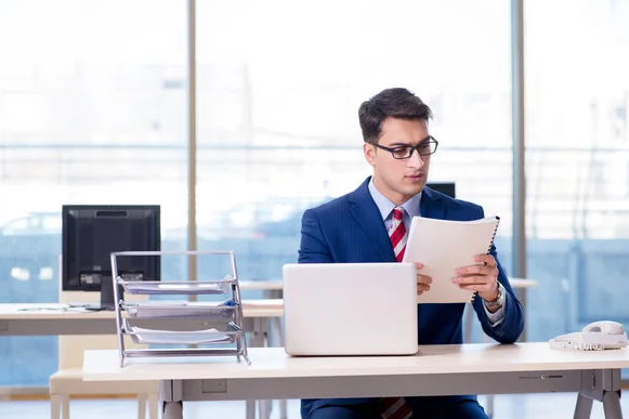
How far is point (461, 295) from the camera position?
2.38 metres

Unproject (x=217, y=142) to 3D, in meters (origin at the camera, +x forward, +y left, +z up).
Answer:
(6.04, 0.60, 0.41)

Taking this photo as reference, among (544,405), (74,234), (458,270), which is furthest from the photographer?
(544,405)

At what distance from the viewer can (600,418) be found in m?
5.03

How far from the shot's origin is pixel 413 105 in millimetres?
2578

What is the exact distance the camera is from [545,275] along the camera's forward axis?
20.6 feet

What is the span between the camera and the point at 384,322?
223 cm

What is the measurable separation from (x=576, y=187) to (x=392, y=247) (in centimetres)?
392

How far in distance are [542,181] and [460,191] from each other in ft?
1.74

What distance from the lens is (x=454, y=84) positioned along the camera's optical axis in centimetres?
621

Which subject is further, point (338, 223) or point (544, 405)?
point (544, 405)

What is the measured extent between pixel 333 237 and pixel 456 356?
524 millimetres

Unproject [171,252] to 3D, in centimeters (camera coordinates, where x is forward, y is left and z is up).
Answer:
(234, 34, -10)

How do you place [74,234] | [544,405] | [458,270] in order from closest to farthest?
[458,270], [74,234], [544,405]

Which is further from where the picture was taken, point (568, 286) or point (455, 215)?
point (568, 286)

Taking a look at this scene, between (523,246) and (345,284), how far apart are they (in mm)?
4221

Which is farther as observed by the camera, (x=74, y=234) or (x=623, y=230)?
(x=623, y=230)

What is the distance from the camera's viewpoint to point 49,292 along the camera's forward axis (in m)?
5.88

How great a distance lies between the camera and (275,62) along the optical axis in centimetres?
606

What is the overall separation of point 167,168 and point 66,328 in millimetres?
2230

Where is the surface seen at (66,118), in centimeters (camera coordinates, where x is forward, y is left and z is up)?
(589, 148, 54)

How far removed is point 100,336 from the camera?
13.5 ft

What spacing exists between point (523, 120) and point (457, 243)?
4.12 meters
